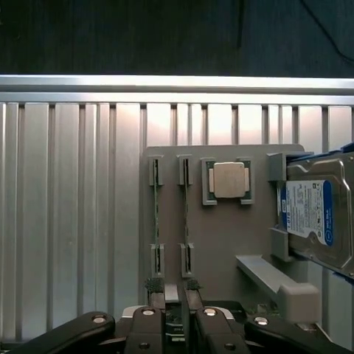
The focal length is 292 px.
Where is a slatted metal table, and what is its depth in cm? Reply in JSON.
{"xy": [33, 220], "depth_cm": 37.3}
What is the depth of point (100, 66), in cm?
121.9
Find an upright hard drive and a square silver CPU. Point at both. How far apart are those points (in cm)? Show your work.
Upright hard drive: pixel (317, 215), depth ≈ 27.2 cm
Square silver CPU: pixel (229, 180), depth ≈ 35.6 cm
Difference across the image ≈ 7.2 cm
Depth difference = 35.6 - 27.2 = 8.4 cm
Distance = √(difference across the image² + depth difference²) = √(7.2² + 8.4²) = 11.1 cm
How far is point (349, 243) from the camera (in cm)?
23.0
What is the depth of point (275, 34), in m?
1.258
